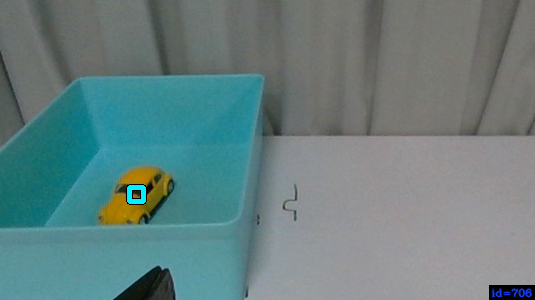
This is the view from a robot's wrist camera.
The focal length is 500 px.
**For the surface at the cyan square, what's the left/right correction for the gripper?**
191 mm left

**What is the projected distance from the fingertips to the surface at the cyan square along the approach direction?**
336 mm

